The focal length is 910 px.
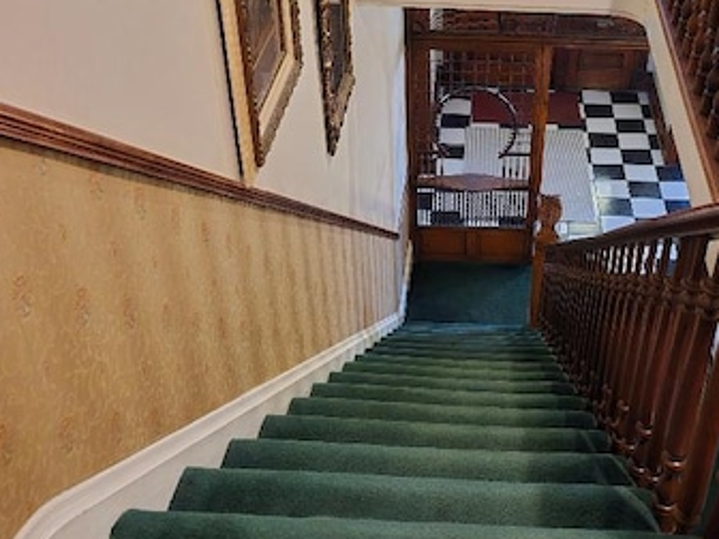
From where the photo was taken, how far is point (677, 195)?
26.5 ft

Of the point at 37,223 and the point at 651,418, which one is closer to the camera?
the point at 37,223

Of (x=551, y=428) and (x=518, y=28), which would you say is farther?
(x=518, y=28)

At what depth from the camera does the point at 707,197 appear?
2.52m

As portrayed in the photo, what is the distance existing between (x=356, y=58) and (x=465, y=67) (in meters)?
3.47

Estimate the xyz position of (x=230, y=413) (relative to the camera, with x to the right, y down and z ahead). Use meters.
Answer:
(-0.32, 0.37, 2.39)

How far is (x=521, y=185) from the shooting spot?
293 inches

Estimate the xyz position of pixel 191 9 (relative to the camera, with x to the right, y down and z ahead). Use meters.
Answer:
(-0.36, -0.57, 2.05)

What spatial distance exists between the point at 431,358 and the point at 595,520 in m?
3.01

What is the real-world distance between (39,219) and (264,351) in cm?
150

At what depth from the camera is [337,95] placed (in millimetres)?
4066

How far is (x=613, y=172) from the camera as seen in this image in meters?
8.49

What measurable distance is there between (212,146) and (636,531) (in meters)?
1.33

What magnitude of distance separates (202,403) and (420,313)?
531 centimetres

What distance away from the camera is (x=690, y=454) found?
1.43 metres

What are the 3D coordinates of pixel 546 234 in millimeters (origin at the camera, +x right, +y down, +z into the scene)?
(1112, -210, 5312)

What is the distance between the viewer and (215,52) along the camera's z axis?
87.4 inches

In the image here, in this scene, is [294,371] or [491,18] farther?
[491,18]

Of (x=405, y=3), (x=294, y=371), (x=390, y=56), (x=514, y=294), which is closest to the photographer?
(x=294, y=371)

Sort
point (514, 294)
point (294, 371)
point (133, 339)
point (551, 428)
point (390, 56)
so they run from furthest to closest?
1. point (514, 294)
2. point (390, 56)
3. point (294, 371)
4. point (551, 428)
5. point (133, 339)

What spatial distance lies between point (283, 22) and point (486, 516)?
5.73 ft

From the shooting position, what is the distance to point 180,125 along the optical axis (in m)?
2.01

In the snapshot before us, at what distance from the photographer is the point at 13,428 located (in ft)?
4.23
